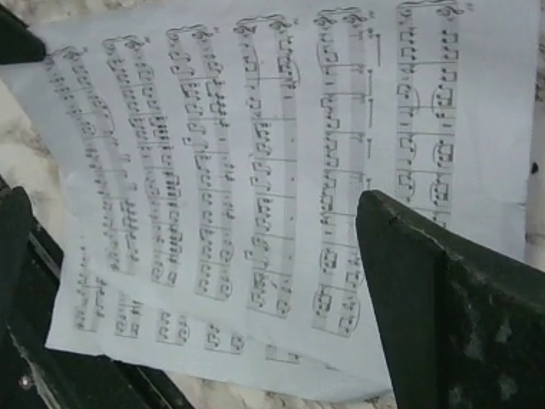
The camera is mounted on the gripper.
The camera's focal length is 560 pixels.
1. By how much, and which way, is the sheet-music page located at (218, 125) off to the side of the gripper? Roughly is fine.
Right: 1 cm.
